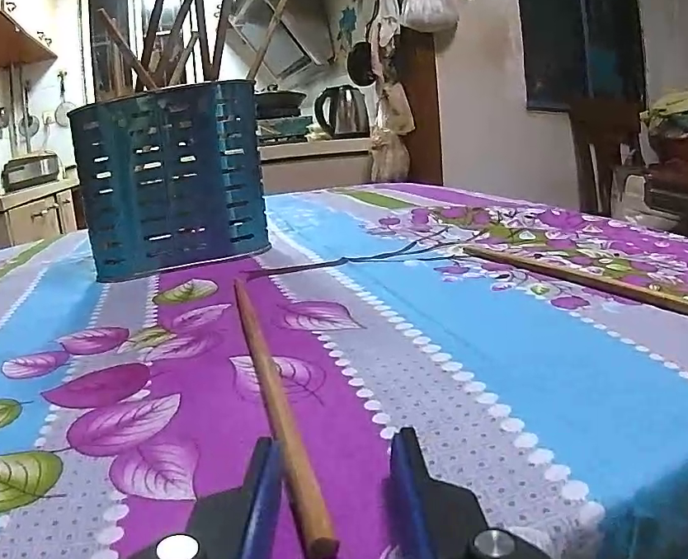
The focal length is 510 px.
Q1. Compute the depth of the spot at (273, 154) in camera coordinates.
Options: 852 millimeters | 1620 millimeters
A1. 1620 millimeters

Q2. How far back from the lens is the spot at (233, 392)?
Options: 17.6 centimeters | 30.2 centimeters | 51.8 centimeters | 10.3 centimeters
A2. 17.6 centimeters

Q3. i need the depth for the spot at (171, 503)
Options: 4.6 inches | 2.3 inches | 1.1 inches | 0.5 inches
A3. 4.6 inches

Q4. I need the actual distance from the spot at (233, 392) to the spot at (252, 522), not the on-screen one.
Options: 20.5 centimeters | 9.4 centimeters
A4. 9.4 centimeters

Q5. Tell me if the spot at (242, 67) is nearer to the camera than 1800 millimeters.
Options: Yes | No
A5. No

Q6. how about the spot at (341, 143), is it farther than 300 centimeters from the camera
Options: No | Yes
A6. No

